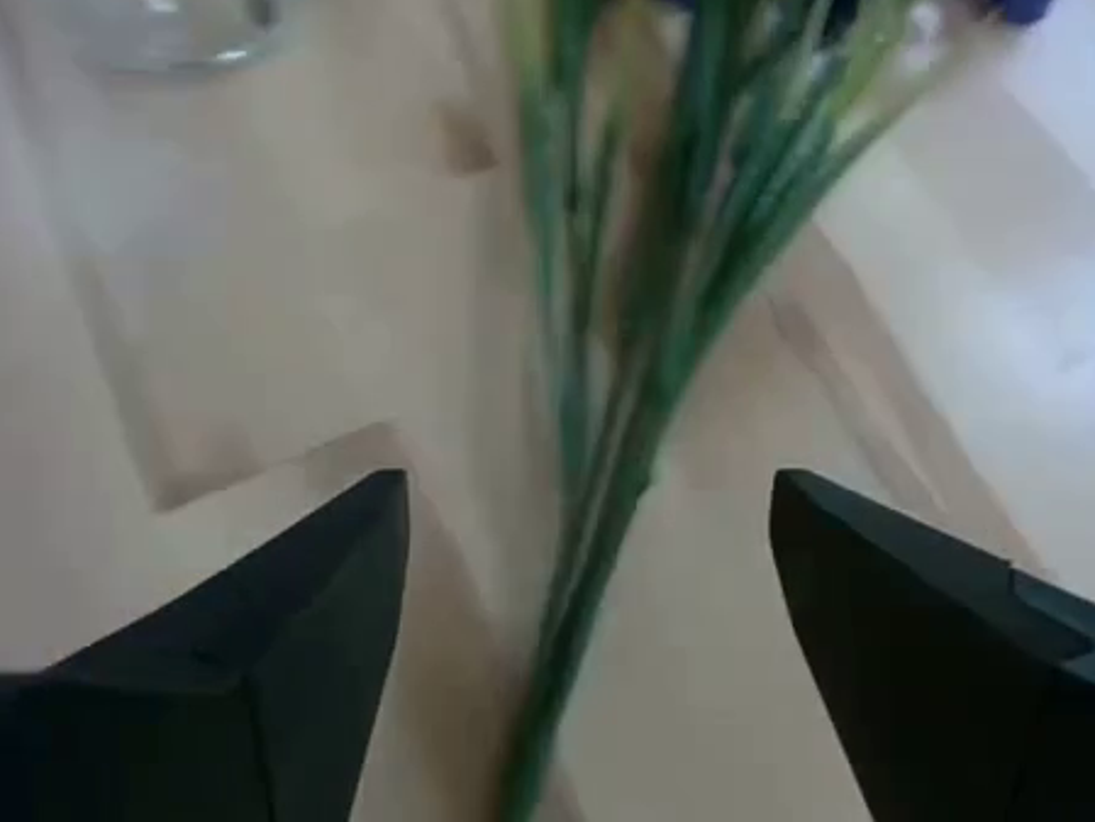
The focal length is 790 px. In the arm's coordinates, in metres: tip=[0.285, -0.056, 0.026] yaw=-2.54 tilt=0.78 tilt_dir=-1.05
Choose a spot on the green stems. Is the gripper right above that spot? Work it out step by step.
Green stems: at (610, 432)
Going straight down, the gripper lands at: (578, 561)
Offset right in the image: about 0.006 m
Offset up in the image: about 0.025 m
Image right, in the arm's axes = (cos(yaw), sin(yaw)) = (cos(-2.54), sin(-2.54)) = (-0.824, -0.566)
Image up, in the arm's axes = (-sin(yaw), cos(yaw)) = (0.566, -0.824)
Move = offset right * image right + offset up * image up = 0.006 * (-0.824, -0.566) + 0.025 * (0.566, -0.824) = (0.009, -0.024) m
New position = tip + move = (0.285, -0.056) + (0.009, -0.024) = (0.294, -0.080) m
Length of the move = sqrt(0.009^2 + (-0.024)^2) = 0.026 m
Lined up (within 0.02 m)? 0.026 >= 0.02, so no
